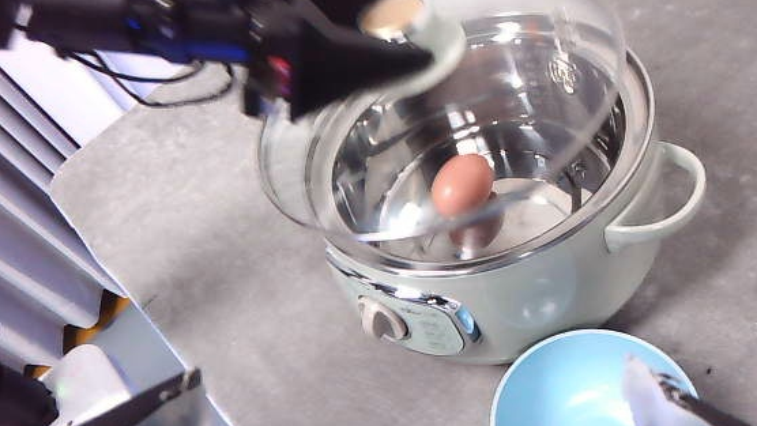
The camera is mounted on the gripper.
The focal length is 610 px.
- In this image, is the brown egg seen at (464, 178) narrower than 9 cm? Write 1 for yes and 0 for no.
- 1
